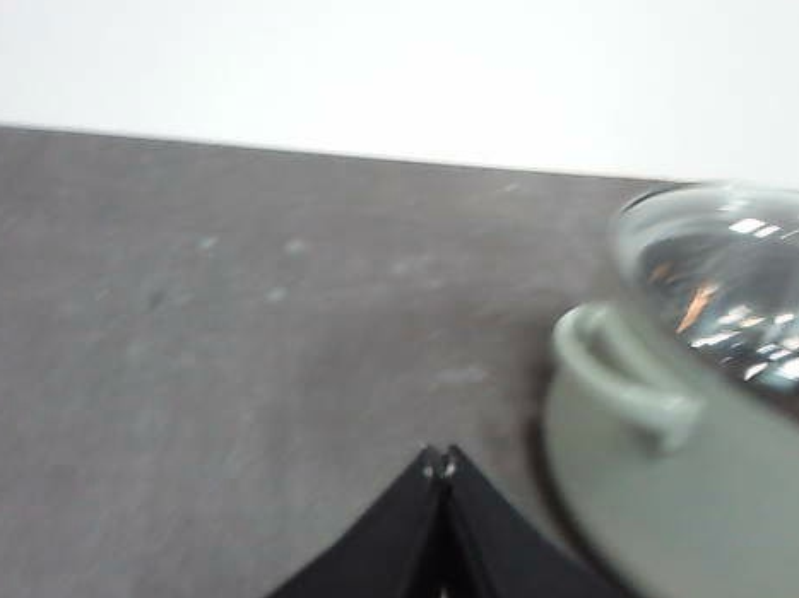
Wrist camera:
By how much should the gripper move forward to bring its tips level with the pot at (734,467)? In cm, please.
14.0 centimeters
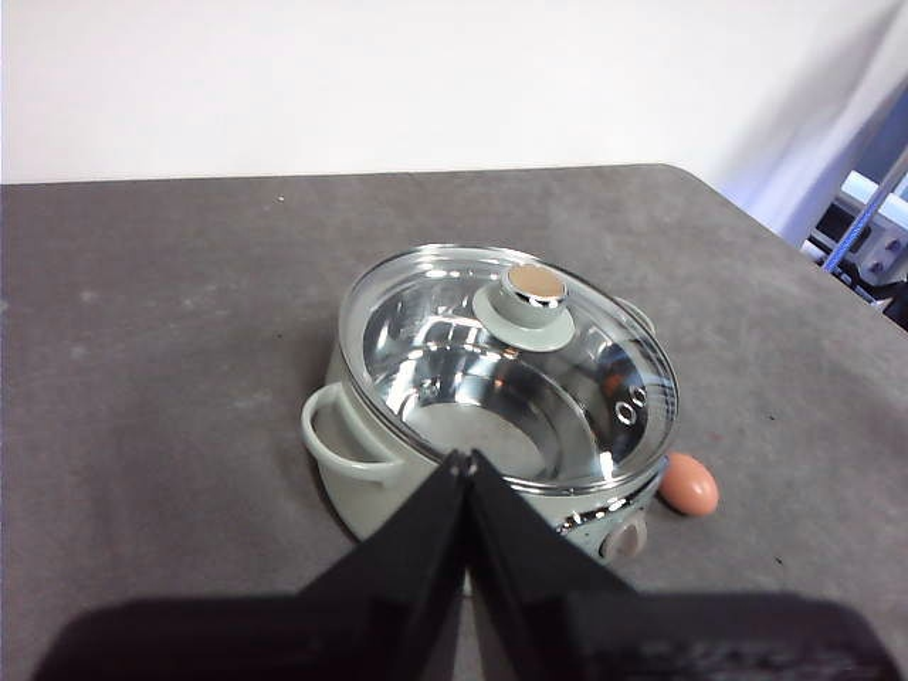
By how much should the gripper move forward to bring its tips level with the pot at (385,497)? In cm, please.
21.3 centimeters
